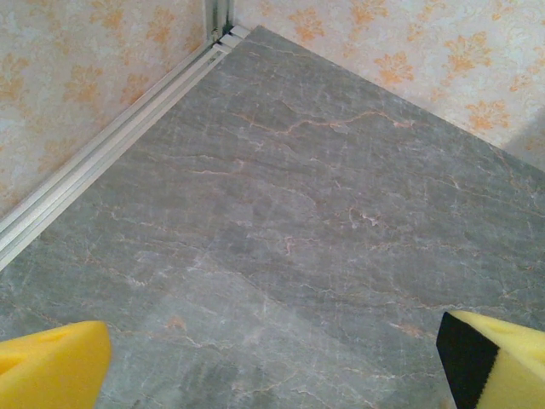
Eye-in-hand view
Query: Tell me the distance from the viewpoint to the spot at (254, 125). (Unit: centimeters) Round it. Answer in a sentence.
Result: The spot at (254, 125) appears at a camera distance of 44 centimeters.
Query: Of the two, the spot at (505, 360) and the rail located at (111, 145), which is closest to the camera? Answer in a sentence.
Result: Checking the spot at (505, 360) against the rail located at (111, 145), the one with less depth is the spot at (505, 360).
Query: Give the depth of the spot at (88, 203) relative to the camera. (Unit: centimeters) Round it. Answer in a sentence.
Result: From the viewpoint of this photo, the spot at (88, 203) is 37 centimeters away.
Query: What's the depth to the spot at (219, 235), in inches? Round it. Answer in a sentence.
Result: Relative to the camera, the spot at (219, 235) sits at a depth of 14 inches.
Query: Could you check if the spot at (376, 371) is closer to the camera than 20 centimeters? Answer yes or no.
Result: no
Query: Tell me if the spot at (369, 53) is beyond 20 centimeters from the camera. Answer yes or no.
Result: yes
